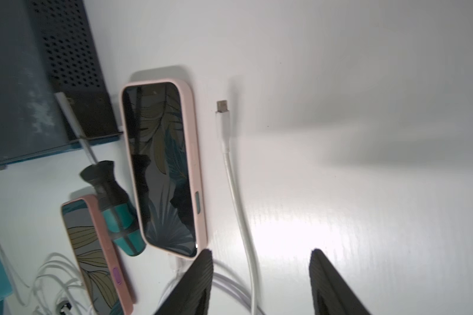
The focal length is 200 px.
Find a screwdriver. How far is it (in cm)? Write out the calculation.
Position in the image: (115, 206)
Edge pixels: (59, 92), (138, 254)
Size in pixels = sqrt((138 - 59)^2 + (254 - 92)^2) = 180 px
True size ≈ 15.6 cm
Depth = focal length * true size / size in pixels = 200 * 15.6 / 180 = 17.3 cm
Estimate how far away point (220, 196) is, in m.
0.171
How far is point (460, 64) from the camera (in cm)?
9.8
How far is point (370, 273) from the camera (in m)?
0.134
